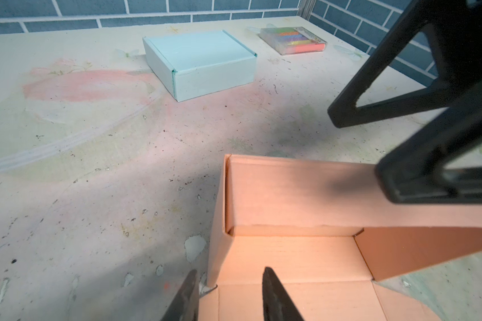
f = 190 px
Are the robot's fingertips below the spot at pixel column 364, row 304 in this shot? no
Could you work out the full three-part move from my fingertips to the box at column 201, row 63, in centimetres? left by 4, up by 9, forward by 25
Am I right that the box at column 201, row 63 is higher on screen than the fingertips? yes
